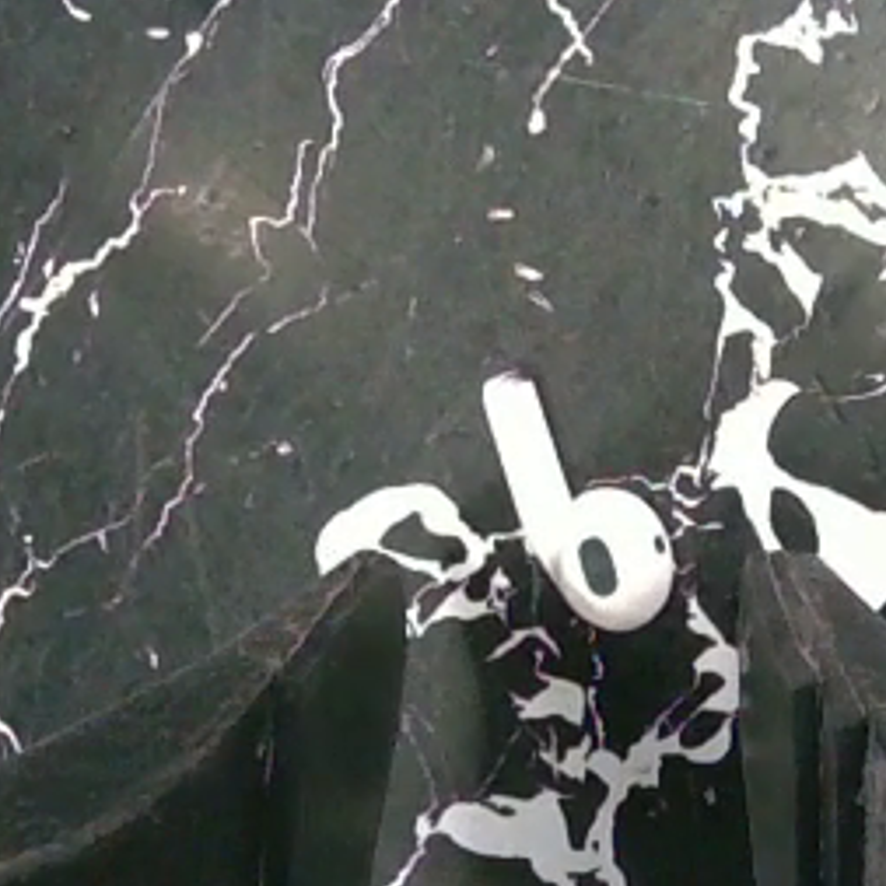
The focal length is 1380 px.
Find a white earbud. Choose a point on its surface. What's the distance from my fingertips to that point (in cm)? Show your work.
Where the fingertips would meet: at (568, 578), depth ≈ 14.9 cm
White earbud: at (597, 541), depth ≈ 15.9 cm
Ahead = object depth - fingertip depth = 15.9 - 14.9 = 1.0 cm
Right of the fingertips ≈ 0.3 cm
Down from the fingertips ≈ -0.3 cm
Distance = √(ahead² + right² + down²) = √(1.0² + 0.3² + (-0.3)²) = 1.1 cm
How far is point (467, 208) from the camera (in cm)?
16.4
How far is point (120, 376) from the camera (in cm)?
17.8
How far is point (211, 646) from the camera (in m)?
0.176
